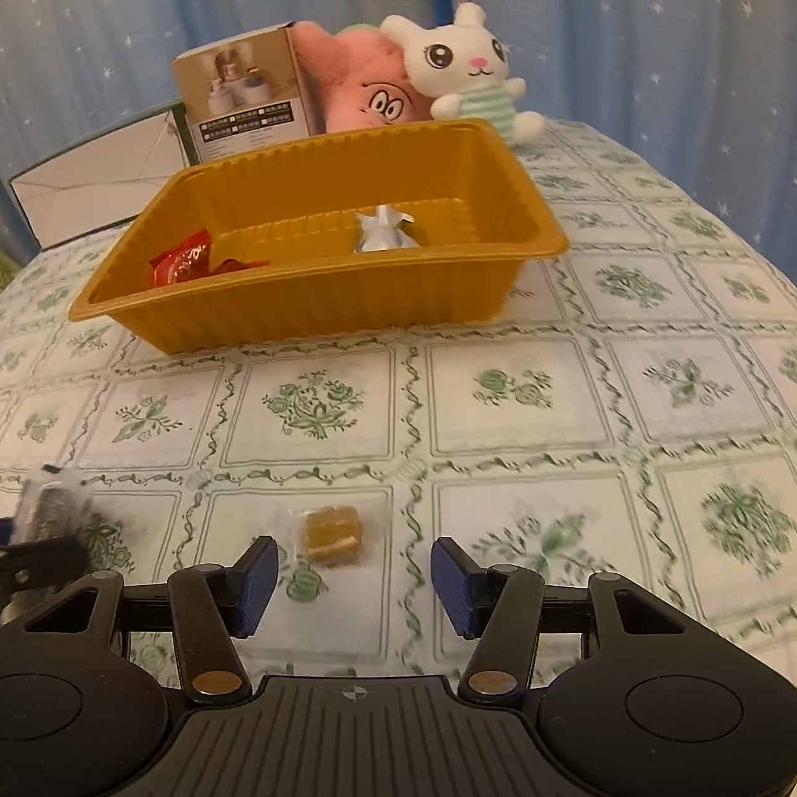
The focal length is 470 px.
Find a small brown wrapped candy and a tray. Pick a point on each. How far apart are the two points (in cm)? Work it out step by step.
Small brown wrapped candy: at (332, 533), depth ≈ 17.5 cm
Tray: at (329, 302), depth ≈ 23.5 cm
Offset in the image plane ≈ 10.6 cm
Depth offset = 23.5 - 17.5 = 6.0 cm
Straight-line distance = sqrt(offset in the image plane^2 + depth offset^2) = sqrt(10.6^2 + 6.0^2) = 12.2 cm
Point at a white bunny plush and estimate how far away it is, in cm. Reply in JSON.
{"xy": [472, 68], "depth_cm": 35.1}
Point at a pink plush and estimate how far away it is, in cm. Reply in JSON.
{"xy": [361, 82], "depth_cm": 40.0}
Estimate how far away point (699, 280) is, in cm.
24.7
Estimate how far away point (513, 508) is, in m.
0.18
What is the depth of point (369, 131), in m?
0.32
